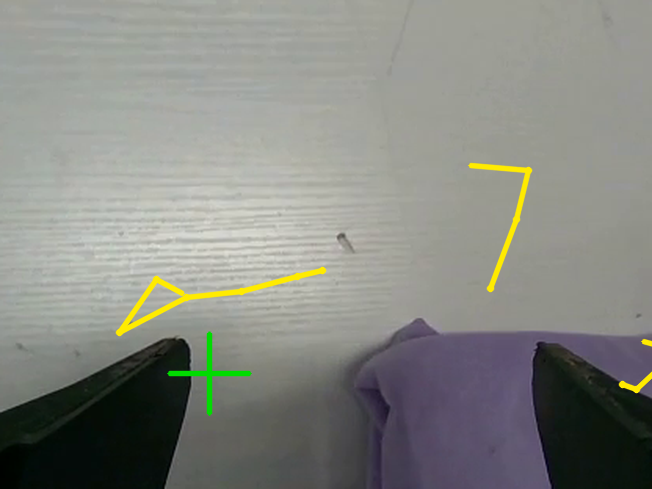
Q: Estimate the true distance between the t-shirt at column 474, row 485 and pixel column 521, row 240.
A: I get 110 mm.
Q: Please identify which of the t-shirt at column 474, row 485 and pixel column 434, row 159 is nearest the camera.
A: Should be the t-shirt at column 474, row 485.
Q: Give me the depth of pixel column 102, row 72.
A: The depth is 239 mm.
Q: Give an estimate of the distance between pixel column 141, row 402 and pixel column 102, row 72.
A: roughly 156 mm
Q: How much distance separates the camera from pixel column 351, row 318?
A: That's 251 mm.
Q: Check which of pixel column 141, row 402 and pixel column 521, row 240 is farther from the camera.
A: Pixel column 521, row 240 is the farther one.
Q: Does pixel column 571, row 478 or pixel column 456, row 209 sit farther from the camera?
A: Looks like pixel column 456, row 209.
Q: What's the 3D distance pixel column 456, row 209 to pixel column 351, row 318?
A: About 67 mm apart.
